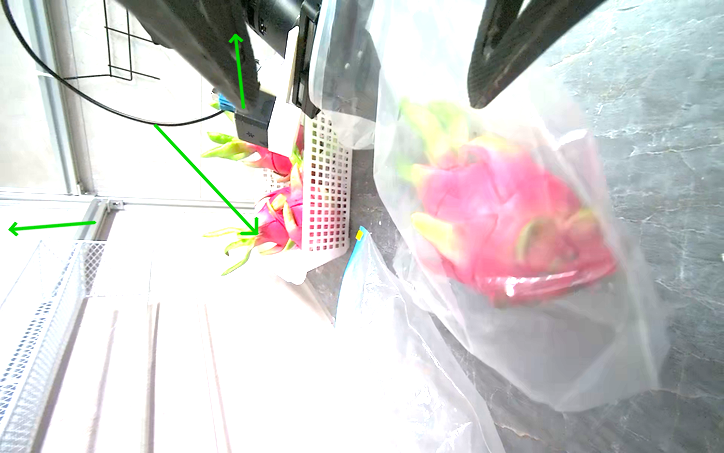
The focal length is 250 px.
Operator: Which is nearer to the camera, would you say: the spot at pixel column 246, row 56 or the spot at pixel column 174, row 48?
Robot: The spot at pixel column 174, row 48.
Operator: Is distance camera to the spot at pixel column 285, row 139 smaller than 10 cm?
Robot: Nope.
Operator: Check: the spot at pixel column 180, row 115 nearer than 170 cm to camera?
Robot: Yep.
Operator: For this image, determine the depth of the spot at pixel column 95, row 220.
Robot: 62.3 cm.
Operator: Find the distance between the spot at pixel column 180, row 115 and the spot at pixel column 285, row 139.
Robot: 77.9 cm.
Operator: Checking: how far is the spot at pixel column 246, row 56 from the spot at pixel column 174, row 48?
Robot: 3.0 cm.
